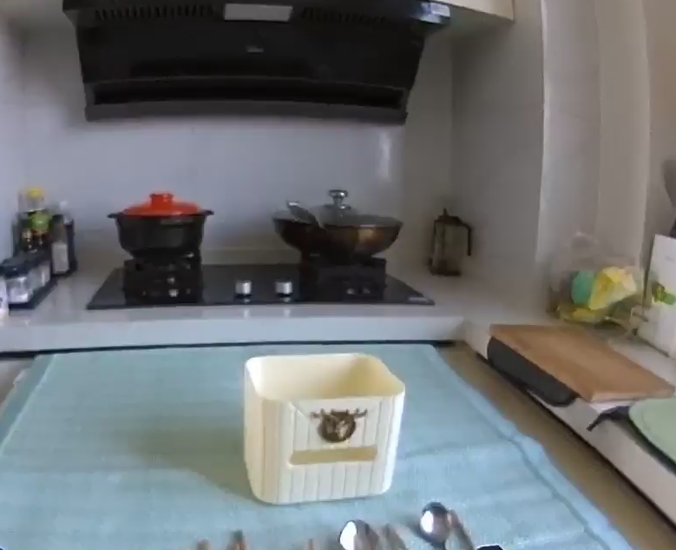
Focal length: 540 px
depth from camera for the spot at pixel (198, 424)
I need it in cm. Approximately 68.2 centimetres
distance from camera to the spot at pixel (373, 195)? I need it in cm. Approximately 159.8 centimetres
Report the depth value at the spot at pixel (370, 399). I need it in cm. Approximately 52.4 centimetres
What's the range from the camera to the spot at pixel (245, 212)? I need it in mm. Approximately 1516 millimetres
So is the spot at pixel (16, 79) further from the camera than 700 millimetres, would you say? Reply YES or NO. YES
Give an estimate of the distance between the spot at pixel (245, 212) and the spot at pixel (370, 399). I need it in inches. Approximately 42.4 inches
